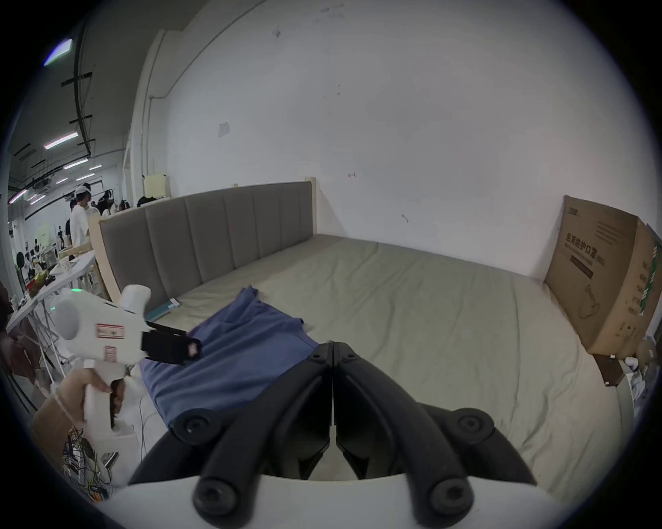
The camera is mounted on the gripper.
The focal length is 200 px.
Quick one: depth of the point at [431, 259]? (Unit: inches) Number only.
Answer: 34.9
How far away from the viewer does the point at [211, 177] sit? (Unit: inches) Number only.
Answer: 69.0
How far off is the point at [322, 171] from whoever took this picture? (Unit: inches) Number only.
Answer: 44.8
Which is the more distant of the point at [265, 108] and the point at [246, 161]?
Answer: point at [246, 161]
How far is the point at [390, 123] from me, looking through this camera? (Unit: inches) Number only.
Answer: 32.7
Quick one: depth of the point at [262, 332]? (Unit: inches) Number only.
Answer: 17.4
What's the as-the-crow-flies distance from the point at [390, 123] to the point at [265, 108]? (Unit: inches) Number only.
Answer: 39.0
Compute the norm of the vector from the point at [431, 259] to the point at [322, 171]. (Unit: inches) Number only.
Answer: 32.5
